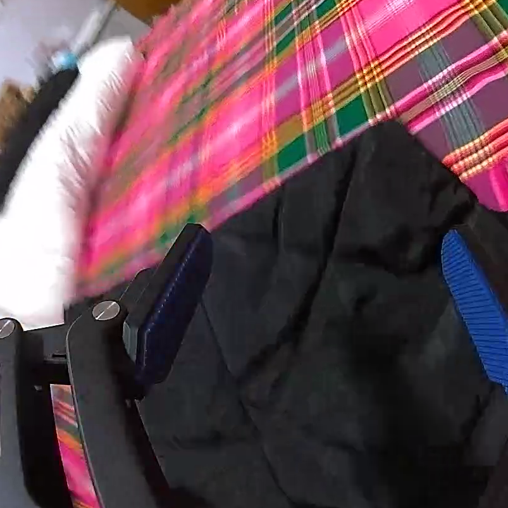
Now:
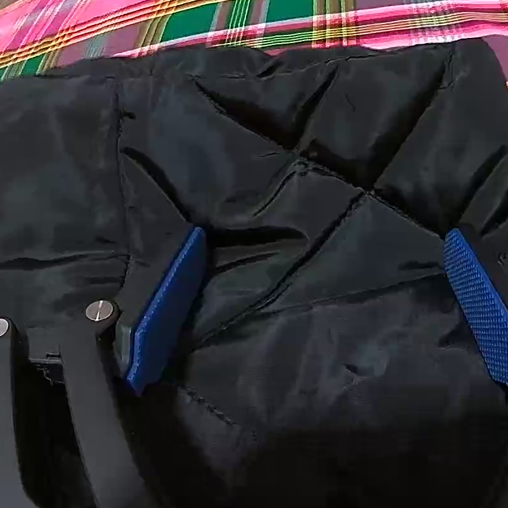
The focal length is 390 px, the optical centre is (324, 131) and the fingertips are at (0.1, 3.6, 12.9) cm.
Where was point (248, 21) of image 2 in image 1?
[329, 140]
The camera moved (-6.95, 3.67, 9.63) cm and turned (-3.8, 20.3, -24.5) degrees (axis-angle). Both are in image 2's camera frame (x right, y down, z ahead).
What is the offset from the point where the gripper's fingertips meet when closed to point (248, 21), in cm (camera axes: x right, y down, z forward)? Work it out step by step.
Same point in image 1: (329, 140)
Lens distortion: too large to triangulate
Depth by eye ≈ 26.9 cm
Right of the camera ≈ -5.5 cm
Down from the camera ≈ -7.9 cm
Offset = (right, down, depth) − fingertips = (-5.5, -7.9, 26.9) − (0.1, 3.6, 12.9) = (-5.6, -11.5, 14.0) cm
Would closing now pinch that exact spot? no
